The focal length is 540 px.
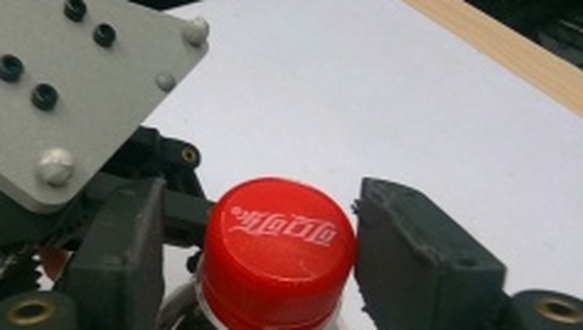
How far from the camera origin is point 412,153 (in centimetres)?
42.5

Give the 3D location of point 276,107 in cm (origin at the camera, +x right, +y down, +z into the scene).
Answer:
(-1.4, -4.7, 44.1)

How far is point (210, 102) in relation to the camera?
17.05 inches

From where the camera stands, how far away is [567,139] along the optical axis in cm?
46.4

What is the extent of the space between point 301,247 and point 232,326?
19mm

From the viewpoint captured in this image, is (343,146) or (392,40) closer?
(343,146)

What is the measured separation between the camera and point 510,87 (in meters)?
0.504

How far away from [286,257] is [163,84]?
0.140 feet

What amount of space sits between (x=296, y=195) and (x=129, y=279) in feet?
0.150

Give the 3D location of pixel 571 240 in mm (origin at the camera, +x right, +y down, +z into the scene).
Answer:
(187, 51, 389)

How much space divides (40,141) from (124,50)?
0.026 m

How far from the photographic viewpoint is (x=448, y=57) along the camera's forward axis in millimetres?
521

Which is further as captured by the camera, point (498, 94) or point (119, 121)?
point (498, 94)

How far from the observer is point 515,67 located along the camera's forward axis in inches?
21.49

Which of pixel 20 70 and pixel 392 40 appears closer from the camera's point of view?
pixel 20 70

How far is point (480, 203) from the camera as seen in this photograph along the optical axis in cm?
40.0

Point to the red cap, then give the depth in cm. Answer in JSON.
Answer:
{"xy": [279, 254], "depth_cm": 9.4}

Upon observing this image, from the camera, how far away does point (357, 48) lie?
0.515m
